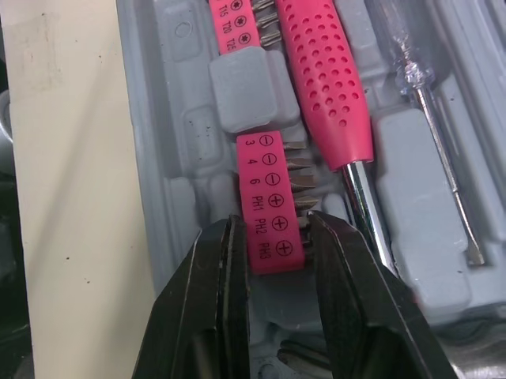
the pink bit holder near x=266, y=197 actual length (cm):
5
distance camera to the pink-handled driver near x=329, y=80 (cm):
11
